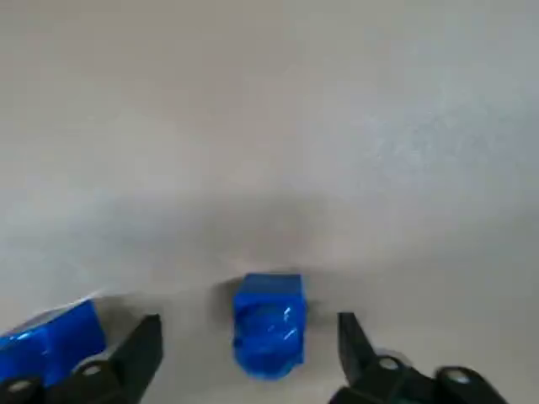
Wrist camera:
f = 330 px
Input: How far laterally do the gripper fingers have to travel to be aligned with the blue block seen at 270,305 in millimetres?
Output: From here, 9 mm right.
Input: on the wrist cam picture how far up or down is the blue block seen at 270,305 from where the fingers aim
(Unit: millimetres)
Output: You need 13 mm up.
